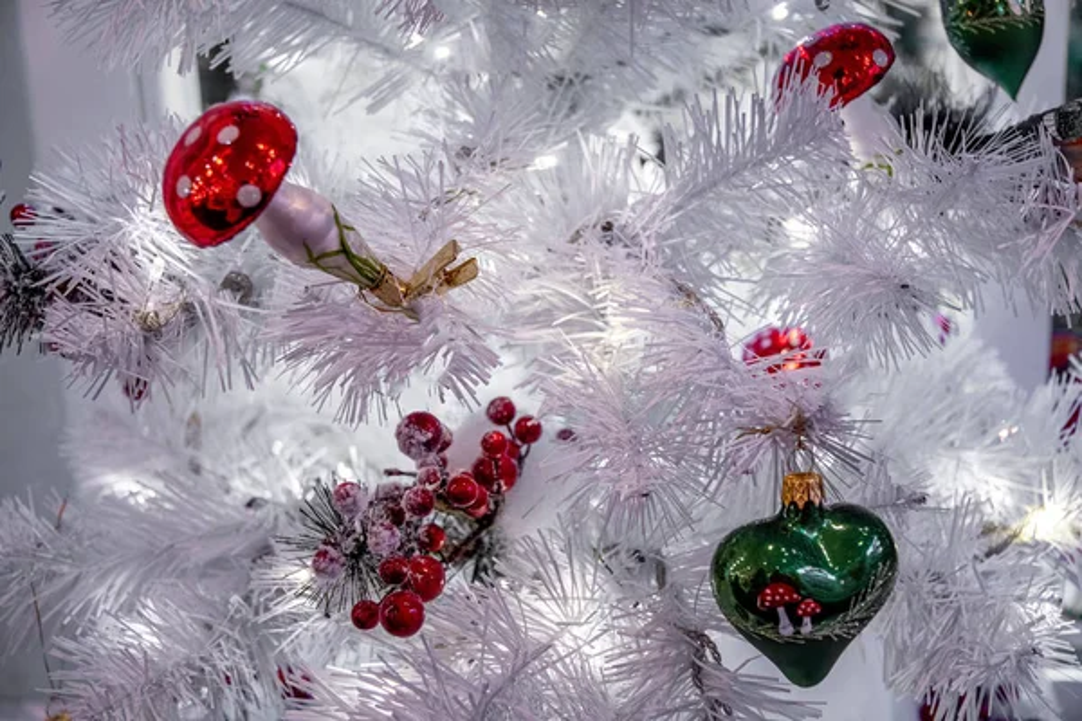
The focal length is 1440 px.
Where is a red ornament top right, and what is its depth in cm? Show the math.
Position in the image: (839, 62)
Edges: (778, 73), (893, 51)
Span in the image = sqrt((893 - 778)**2 + (73 - 51)**2) = 117 px
Real span ~ 5.1 cm
Depth = focal length * real span / span in the image = 1440 * 5.1 / 117 = 62.8 cm
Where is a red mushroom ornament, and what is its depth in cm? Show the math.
Position in the image: (228, 170)
Edges: (181, 233), (275, 107)
Span in the image = sqrt((275 - 181)**2 + (233 - 107)**2) = 157 px
Real span ~ 5.3 cm
Depth = focal length * real span / span in the image = 1440 * 5.3 / 157 = 48.6 cm
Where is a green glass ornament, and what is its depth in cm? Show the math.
Position in the image: (805, 579)
Edges: (767, 657), (843, 503)
Span in the image = sqrt((843 - 767)**2 + (657 - 503)**2) = 172 px
Real span ~ 6.6 cm
Depth = focal length * real span / span in the image = 1440 * 6.6 / 172 = 55.3 cm
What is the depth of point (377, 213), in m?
0.58
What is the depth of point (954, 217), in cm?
63.0
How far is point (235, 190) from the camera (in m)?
0.49
